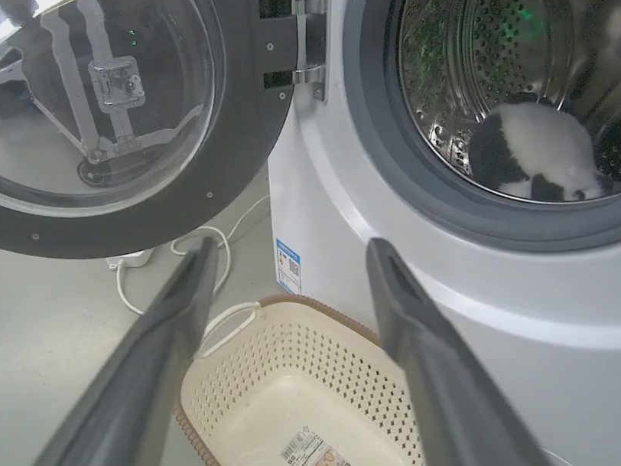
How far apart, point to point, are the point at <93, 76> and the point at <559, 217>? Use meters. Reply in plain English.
I'd say 0.419 m.
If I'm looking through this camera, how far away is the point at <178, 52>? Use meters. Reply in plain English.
The point at <178, 52> sits about 0.319 m away.
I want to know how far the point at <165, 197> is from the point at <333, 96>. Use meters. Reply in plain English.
roughly 0.238 m
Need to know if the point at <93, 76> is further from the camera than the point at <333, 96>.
No
